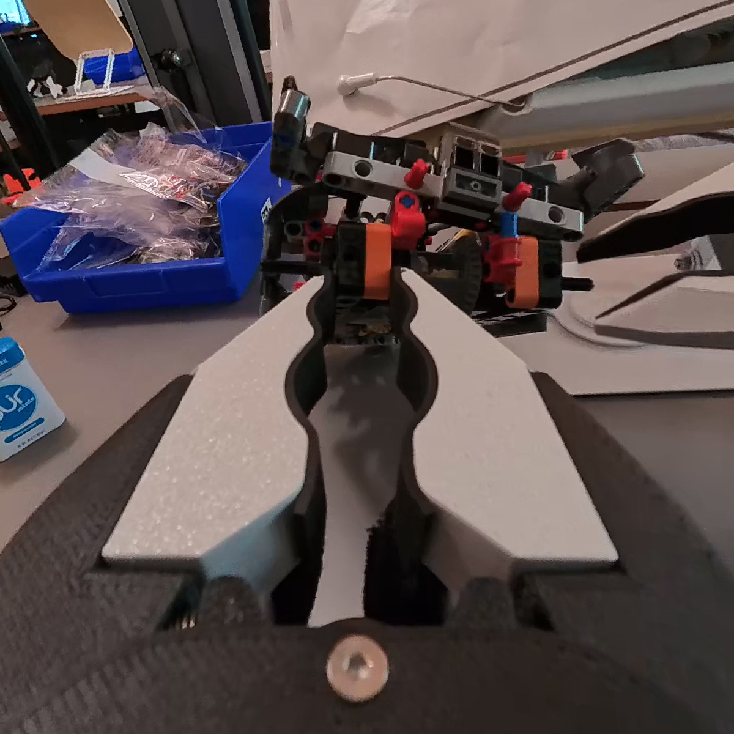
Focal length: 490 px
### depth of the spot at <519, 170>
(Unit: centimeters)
15.4 centimeters

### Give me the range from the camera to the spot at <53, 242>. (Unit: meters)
0.476 meters

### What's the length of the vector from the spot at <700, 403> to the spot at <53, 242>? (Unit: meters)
0.561 meters

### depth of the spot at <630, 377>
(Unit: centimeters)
32.4 centimeters

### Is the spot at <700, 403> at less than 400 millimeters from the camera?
Yes

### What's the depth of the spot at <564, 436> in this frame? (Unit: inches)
3.2 inches

